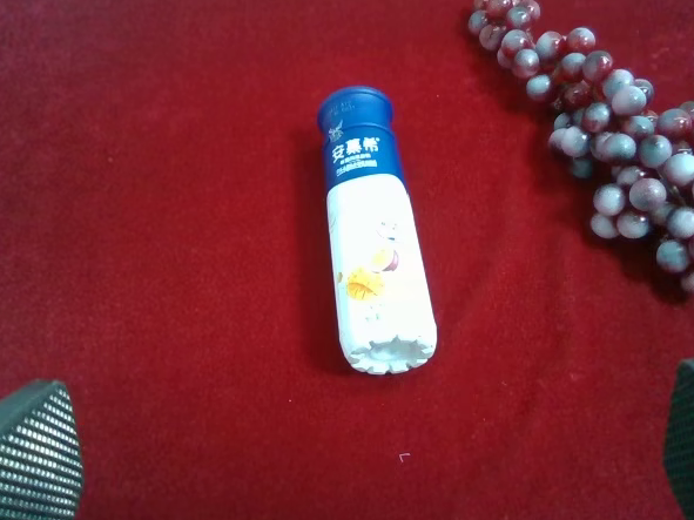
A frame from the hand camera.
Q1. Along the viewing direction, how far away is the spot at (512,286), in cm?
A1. 41.3 cm

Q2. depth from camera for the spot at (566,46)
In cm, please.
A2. 46.3 cm

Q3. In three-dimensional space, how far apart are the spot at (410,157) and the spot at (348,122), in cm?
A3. 6.1 cm

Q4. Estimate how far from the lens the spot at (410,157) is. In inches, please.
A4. 18.4 in

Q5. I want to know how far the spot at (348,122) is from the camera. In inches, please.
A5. 16.8 in

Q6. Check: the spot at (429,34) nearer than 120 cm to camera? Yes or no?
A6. yes

